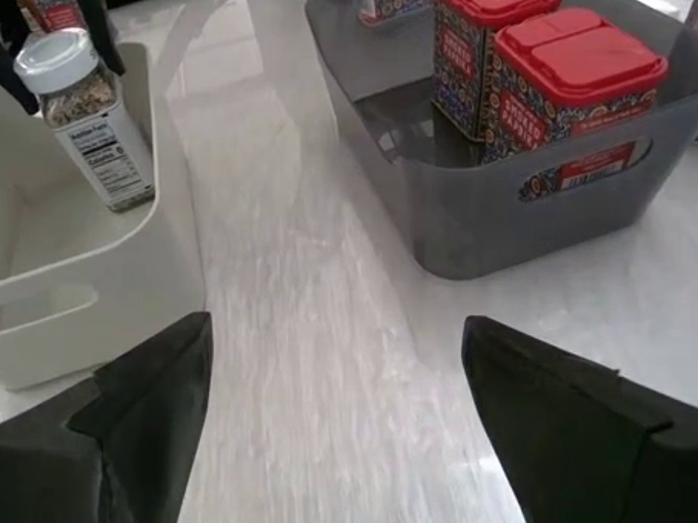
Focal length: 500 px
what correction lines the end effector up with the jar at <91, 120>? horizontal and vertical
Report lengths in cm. left by 12.7 centimeters and up by 2.5 centimeters
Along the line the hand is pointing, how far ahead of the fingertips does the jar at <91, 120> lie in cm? 19.9 centimeters
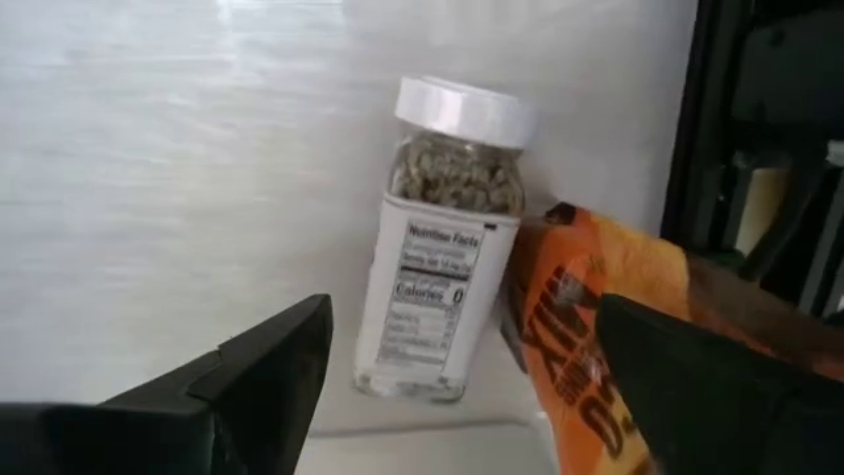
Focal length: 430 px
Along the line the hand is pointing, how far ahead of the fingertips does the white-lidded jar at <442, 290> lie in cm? 2.5 centimeters
